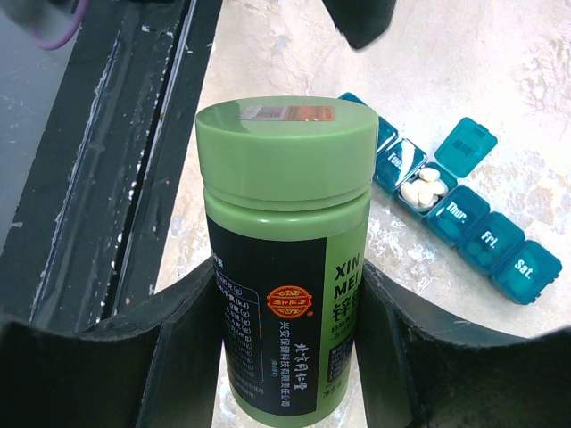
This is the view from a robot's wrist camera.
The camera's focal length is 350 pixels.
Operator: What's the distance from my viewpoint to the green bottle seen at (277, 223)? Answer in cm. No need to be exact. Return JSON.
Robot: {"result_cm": 9}
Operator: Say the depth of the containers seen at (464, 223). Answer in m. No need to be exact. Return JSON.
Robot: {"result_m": 0.25}
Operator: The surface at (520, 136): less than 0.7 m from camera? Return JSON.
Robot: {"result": true}
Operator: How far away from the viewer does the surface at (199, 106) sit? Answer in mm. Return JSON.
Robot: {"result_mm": 332}
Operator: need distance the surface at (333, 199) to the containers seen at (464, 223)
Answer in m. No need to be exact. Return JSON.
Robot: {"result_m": 0.20}
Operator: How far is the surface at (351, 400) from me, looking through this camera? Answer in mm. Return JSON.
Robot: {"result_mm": 251}
